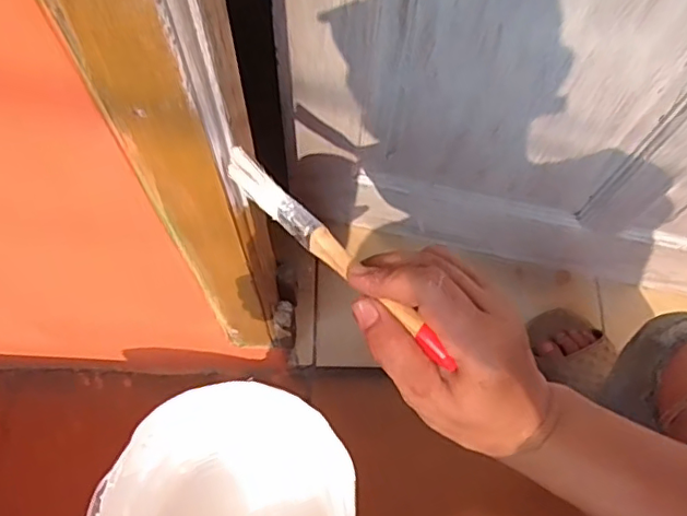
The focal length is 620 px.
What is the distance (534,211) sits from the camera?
0.764 metres

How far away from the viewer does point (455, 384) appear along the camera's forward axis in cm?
30.1

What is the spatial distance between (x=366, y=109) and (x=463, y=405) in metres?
0.415

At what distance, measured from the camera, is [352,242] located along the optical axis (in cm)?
91.8

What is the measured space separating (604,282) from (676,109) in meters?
0.372

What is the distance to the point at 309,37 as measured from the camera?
55.1 centimetres

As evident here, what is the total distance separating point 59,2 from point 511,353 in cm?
24.4

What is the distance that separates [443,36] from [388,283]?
309mm

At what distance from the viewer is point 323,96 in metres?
0.630

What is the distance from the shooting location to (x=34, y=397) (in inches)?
33.25

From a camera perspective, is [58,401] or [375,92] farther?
[58,401]

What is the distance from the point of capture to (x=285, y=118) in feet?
2.226

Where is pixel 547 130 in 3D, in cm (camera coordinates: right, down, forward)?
(20.0, -12.5, 60.8)

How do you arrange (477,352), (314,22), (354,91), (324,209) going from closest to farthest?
(477,352) → (314,22) → (354,91) → (324,209)

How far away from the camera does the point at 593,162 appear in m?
0.651

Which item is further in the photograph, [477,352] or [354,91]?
[354,91]

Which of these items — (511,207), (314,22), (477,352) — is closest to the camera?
(477,352)

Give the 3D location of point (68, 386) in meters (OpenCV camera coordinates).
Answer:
(-0.376, 0.175, 0.842)

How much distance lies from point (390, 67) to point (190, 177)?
289mm

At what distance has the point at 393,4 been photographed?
51.1 centimetres

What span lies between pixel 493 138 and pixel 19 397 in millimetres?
712

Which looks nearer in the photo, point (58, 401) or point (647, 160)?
point (647, 160)

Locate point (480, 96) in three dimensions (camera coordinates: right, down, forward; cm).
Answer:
(13.0, -15.3, 59.0)
